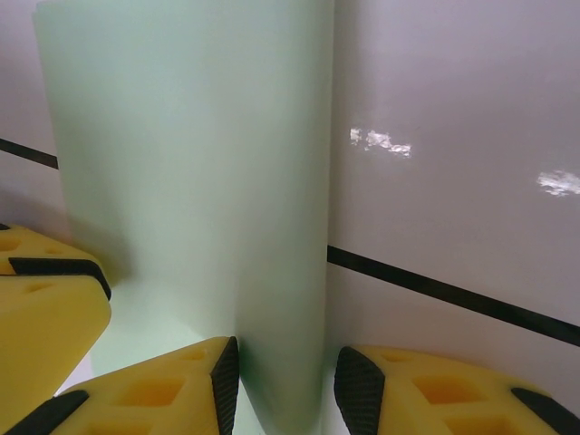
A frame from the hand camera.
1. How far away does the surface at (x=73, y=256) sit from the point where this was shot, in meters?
Depth: 0.101 meters.
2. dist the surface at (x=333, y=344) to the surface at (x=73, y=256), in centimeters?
About 7.6 centimeters.
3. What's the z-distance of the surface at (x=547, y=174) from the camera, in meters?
Roughly 0.061 meters from the viewpoint.
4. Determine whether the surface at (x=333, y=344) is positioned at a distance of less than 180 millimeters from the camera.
yes
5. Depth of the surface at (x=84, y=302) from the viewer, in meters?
0.092 meters, roughly.
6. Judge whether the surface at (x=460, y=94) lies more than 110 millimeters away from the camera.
no
